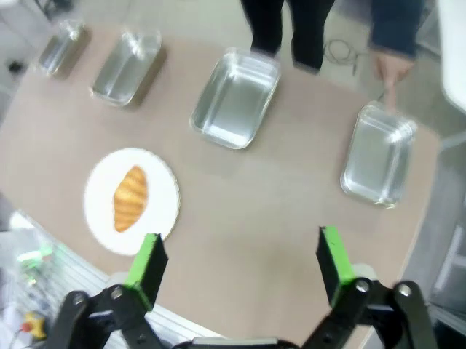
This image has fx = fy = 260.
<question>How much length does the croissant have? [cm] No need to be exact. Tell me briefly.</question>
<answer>At full length, the croissant measures close to 12 cm.</answer>
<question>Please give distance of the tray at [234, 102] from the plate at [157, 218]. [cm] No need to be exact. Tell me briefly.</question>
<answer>Between the tray at [234, 102] and the plate at [157, 218], the distance is 28 cm.</answer>
